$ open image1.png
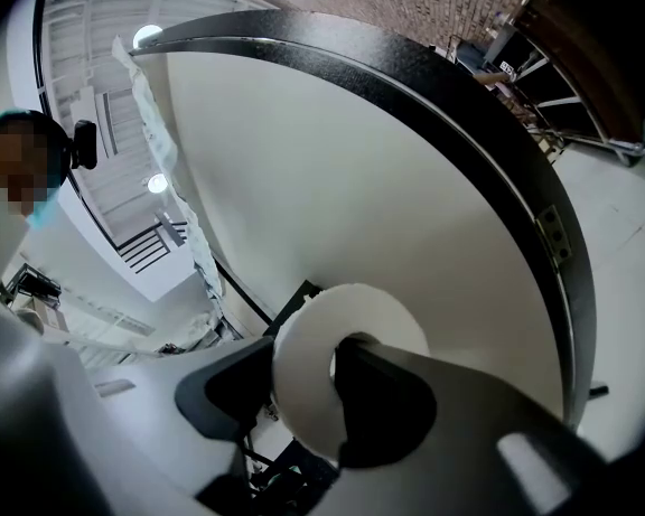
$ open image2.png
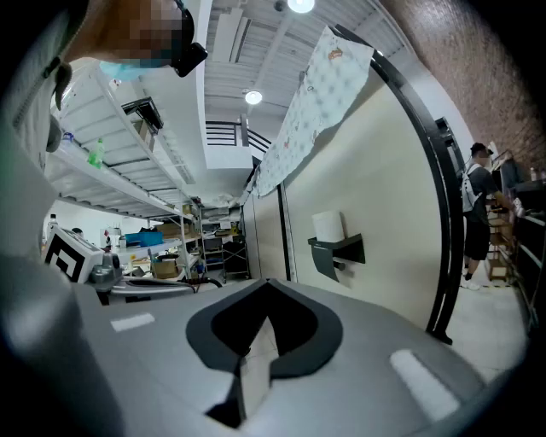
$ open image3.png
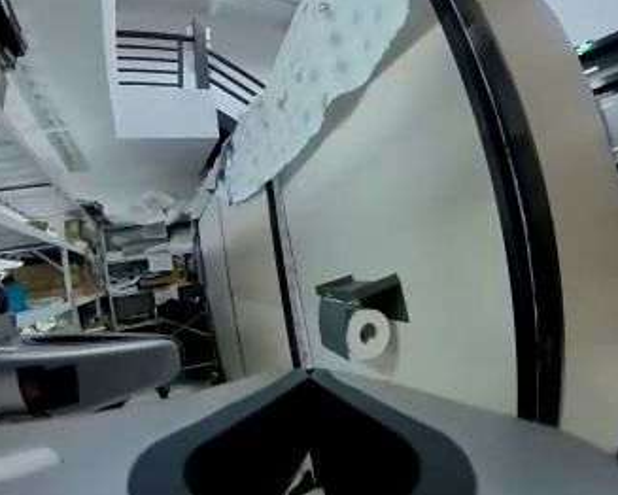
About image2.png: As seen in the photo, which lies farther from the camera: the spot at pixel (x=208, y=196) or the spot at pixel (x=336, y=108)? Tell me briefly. The spot at pixel (x=208, y=196), by depth.
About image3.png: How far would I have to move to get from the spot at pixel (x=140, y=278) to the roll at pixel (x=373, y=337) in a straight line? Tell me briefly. About 3493 mm.
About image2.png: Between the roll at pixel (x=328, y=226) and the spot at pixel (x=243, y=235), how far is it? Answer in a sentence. It comes to 2470 mm.
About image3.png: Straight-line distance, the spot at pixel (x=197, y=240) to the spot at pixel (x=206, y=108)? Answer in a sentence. The distance is about 1468 mm.
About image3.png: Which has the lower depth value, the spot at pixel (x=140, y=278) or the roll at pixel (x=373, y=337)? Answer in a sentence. The roll at pixel (x=373, y=337) is nearer.
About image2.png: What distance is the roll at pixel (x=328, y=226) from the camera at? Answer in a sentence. It's 399 mm away.
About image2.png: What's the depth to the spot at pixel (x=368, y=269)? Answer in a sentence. It's roughly 324 mm from the lens.
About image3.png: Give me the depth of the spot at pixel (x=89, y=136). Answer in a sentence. It's about 2331 mm away.
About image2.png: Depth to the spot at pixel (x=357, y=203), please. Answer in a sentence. That's 357 mm.
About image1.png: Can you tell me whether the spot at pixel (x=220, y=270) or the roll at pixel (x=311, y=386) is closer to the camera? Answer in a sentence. It looks like the roll at pixel (x=311, y=386) is nearer.
